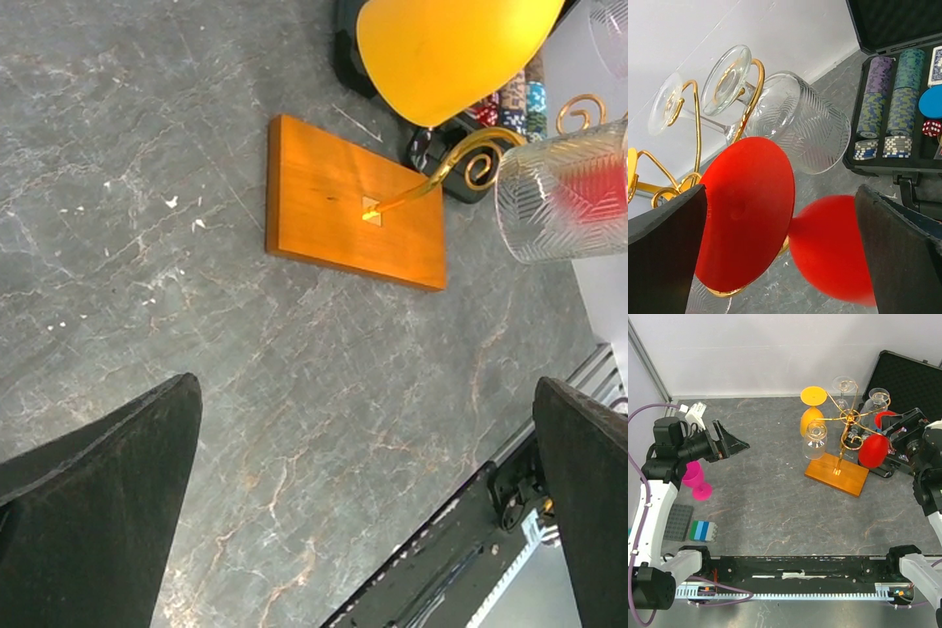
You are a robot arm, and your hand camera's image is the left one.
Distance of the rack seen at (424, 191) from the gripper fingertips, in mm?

366 mm

